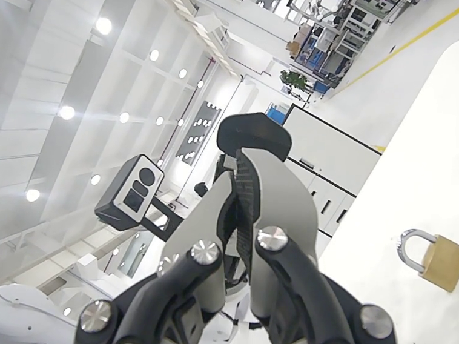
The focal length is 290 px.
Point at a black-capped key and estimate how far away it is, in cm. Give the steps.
Pixel: (255, 134)
Edges: (218, 131), (291, 139)
Apparent span = sqrt((291 - 218)**2 + (139 - 131)**2) = 73 px
Physical span ~ 6.1 cm
Depth = focal length * physical span / apparent span = 290 * 6.1 / 73 = 24.2 cm
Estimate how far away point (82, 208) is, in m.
5.469
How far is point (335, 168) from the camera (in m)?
2.075
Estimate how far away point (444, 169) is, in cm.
36.7
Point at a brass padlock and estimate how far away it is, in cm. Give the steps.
Pixel: (442, 263)
Edges: (420, 276), (441, 235)
Apparent span = sqrt((441 - 420)**2 + (276 - 235)**2) = 46 px
Physical span ~ 4.4 cm
Depth = focal length * physical span / apparent span = 290 * 4.4 / 46 = 27.7 cm
